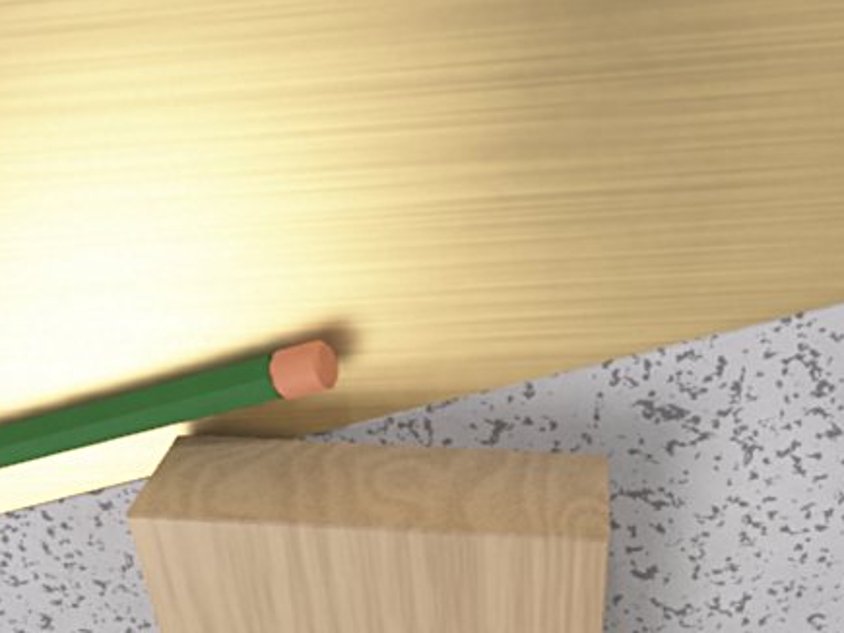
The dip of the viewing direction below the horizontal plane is 59 deg.
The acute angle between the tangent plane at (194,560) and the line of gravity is 90 deg.
